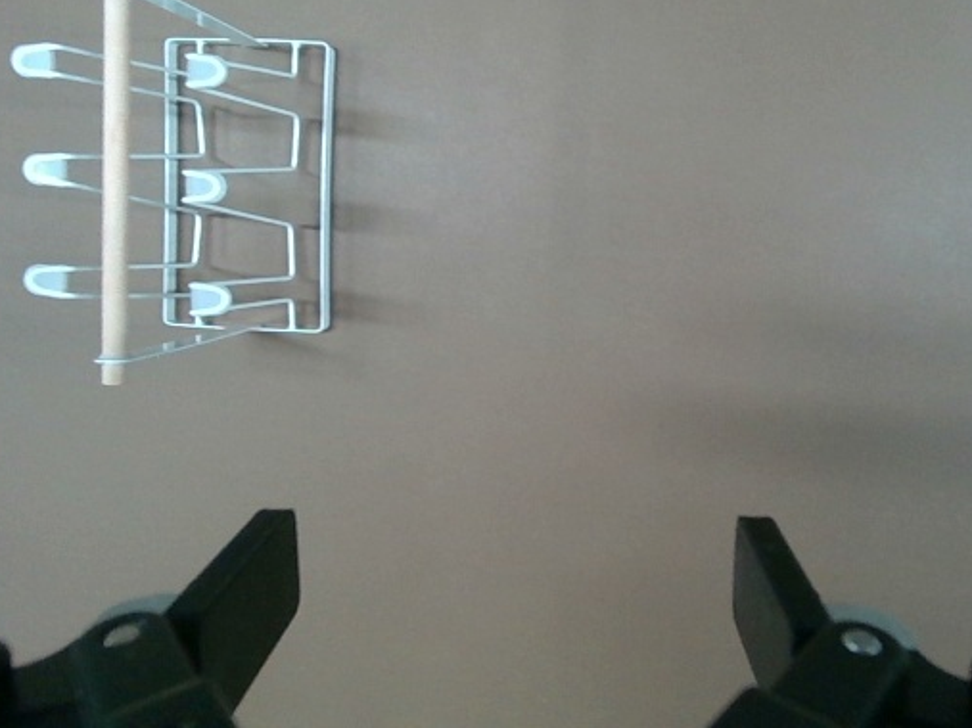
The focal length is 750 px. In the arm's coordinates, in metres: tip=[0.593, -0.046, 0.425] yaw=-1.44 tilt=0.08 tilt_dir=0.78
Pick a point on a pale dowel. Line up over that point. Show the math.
Pale dowel: pixel (117, 0)
Spot straight below the gripper: (577, 340)
Error right in the picture ~ -0.252 m
Error up in the picture ~ 0.219 m
Picture right, in the arm's axes = (cos(yaw), sin(yaw)) = (cos(-1.44), sin(-1.44)) = (0.130, -0.991)
Picture up, in the arm's axes = (-sin(yaw), cos(yaw)) = (0.991, 0.130)
Move = error right * picture right + error up * picture up = -0.252 * (0.130, -0.991) + 0.219 * (0.991, 0.130) = (0.184, 0.278) m
Goal = tip + move = (0.593, -0.046) + (0.184, 0.278) = (0.777, 0.232) m
Distance to move = sqrt(0.184**2 + 0.278**2) = 0.333 m
Already lined up (within 0.02 m)? 0.333 >= 0.02, so no
